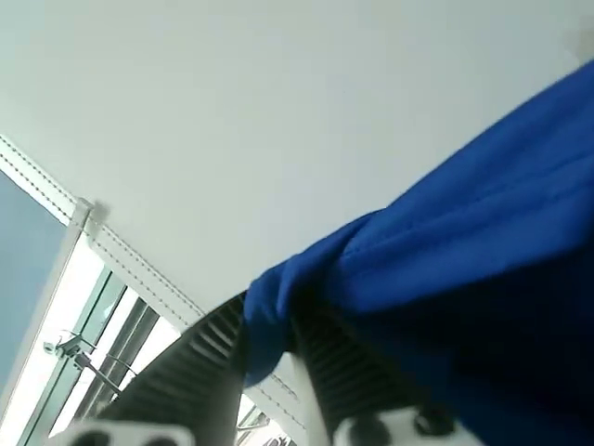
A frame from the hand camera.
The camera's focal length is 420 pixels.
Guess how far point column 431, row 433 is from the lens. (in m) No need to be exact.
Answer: 0.07 m
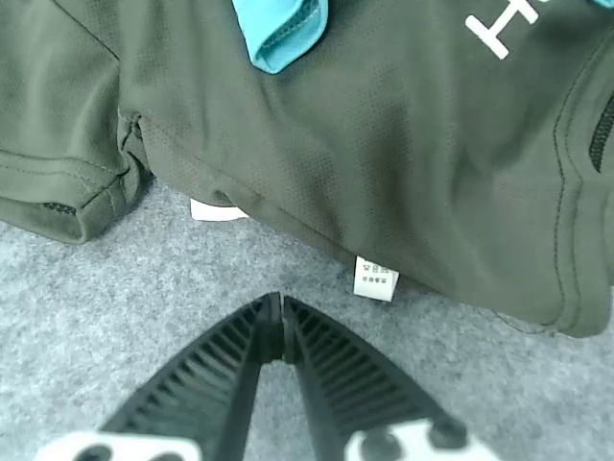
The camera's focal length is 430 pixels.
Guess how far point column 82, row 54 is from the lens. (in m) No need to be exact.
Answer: 0.16 m
